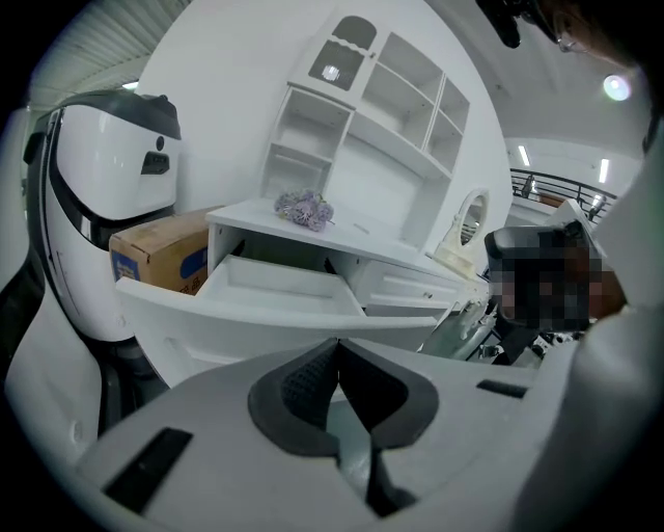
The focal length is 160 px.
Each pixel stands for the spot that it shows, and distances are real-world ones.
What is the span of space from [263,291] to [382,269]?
342 millimetres

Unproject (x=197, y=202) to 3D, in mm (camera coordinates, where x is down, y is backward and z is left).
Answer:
(-347, -669, 756)

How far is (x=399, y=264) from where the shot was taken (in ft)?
1.422

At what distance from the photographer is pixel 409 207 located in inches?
40.84

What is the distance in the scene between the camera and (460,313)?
7.163ft

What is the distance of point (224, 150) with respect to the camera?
2.020ft

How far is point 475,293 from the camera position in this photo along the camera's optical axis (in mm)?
1060

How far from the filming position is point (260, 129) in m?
0.618

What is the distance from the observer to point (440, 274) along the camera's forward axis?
520mm

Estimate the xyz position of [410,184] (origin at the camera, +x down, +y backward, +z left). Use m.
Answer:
(-0.560, -0.960, -0.529)

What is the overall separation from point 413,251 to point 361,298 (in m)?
0.520

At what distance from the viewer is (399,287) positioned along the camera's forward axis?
0.483 meters

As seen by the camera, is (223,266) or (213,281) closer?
(213,281)

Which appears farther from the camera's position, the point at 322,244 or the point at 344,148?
the point at 344,148

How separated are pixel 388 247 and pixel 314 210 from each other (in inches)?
13.24

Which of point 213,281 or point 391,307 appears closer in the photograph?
point 213,281

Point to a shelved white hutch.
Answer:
(384, 114)

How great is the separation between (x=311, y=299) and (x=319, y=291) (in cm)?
3.6
